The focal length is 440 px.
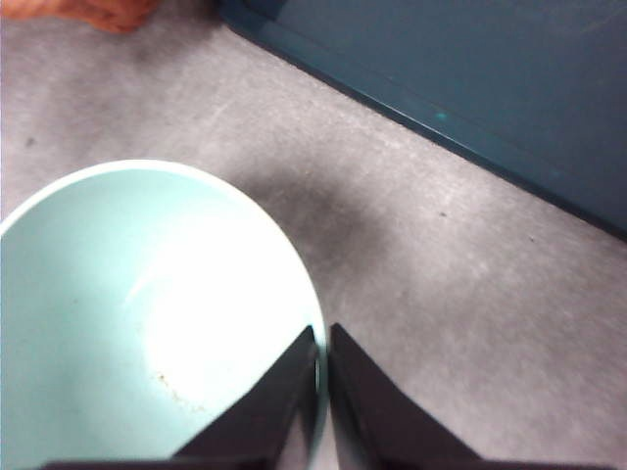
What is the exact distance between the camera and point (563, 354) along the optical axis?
0.162 metres

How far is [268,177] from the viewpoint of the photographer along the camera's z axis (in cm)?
19.4

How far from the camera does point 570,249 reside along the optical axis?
0.169 meters

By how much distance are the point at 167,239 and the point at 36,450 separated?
0.082 metres

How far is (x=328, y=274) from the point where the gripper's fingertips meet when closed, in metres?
0.060

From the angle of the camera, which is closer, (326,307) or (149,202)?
(149,202)

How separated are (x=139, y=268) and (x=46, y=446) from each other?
6.7cm

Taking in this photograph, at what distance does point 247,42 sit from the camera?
0.208m

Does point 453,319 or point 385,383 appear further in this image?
point 453,319

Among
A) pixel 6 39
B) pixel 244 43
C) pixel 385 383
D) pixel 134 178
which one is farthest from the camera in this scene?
pixel 6 39

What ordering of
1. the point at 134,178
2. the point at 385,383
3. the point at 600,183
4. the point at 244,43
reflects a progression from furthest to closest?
the point at 244,43, the point at 600,183, the point at 134,178, the point at 385,383

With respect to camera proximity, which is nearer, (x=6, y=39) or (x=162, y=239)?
(x=162, y=239)

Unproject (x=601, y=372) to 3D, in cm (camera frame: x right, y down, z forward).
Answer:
(10.1, 5.0, 15.9)

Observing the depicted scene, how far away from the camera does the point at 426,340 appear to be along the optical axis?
0.171 m

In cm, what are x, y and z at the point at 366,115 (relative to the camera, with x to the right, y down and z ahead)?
(2.0, -5.2, 19.2)

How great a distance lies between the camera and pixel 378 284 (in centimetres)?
17.8

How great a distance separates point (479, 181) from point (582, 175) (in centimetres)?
3.7

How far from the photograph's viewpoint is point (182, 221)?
163 millimetres

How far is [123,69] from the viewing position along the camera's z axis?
216 mm

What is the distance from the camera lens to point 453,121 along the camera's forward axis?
0.179 m

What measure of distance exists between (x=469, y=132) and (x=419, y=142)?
0.020 metres

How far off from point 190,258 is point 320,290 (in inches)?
2.12

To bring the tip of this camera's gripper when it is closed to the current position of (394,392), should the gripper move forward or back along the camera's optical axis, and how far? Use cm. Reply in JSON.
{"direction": "back", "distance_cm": 3.8}

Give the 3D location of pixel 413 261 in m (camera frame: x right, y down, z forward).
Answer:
(0.037, 0.011, 0.177)

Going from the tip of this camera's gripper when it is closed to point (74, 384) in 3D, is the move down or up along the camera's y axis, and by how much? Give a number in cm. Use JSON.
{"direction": "down", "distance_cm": 2.6}

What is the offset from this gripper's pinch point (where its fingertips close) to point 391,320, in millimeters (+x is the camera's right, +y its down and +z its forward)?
(27, 5, 51)

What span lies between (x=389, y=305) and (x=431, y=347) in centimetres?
2.2
